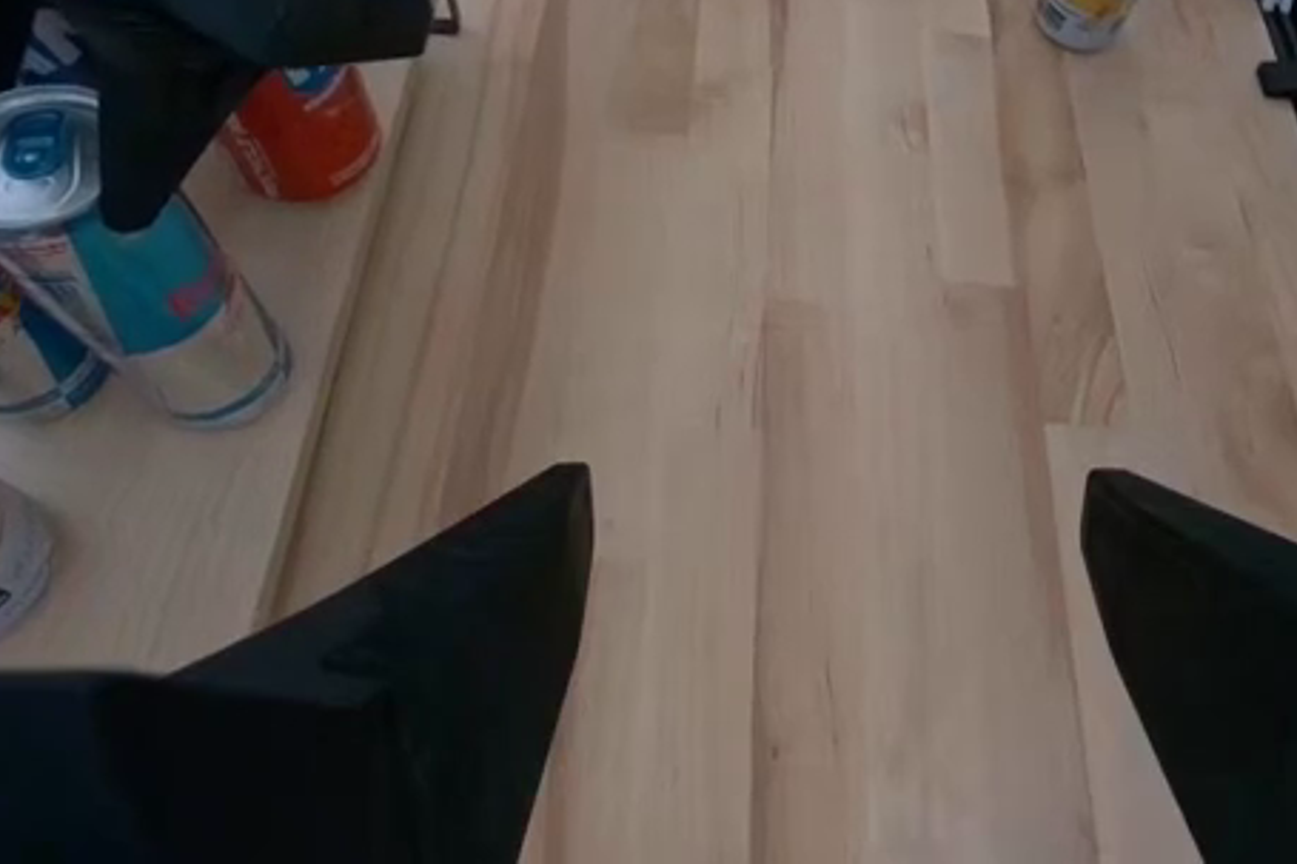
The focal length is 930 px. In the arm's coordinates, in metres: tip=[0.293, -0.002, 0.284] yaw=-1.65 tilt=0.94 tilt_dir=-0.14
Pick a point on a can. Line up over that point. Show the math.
Can: at (149, 292)
Where the gripper would land: (739, 828)
Error right in the image ≈ -0.200 m
Error up in the image ≈ 0.135 m
Image right, in the arm's axes = (cos(yaw), sin(yaw)) = (cos(-1.65), sin(-1.65)) = (-0.079, -0.997)
Image up, in the arm's axes = (-sin(yaw), cos(yaw)) = (0.997, -0.079)
Move = error right × image right + error up × image up = -0.200 × (-0.079, -0.997) + 0.135 × (0.997, -0.079) = (0.150, 0.189) m
Goal = tip + move = (0.293, -0.002) + (0.150, 0.189) = (0.443, 0.187) m
Length of the move = √(0.150² + 0.189²) = 0.241 m
Lined up already (within 0.02 m)? 0.241 ≥ 0.02, so no
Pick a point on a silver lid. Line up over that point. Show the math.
Silver lid: at (9, 178)
Where the gripper would land: (739, 828)
Error right in the image ≈ -0.221 m
Error up in the image ≈ 0.140 m
Image right, in the arm's axes = (cos(yaw), sin(yaw)) = (cos(-1.65), sin(-1.65)) = (-0.079, -0.997)
Image up, in the arm's axes = (-sin(yaw), cos(yaw)) = (0.997, -0.079)
Move = error right × image right + error up × image up = -0.221 × (-0.079, -0.997) + 0.140 × (0.997, -0.079) = (0.157, 0.209) m
Goal = tip + move = (0.293, -0.002) + (0.157, 0.209) = (0.450, 0.207) m
Length of the move = √(0.157² + 0.209²) = 0.261 m
Lined up already (within 0.02 m)? 0.261 ≥ 0.02, so no
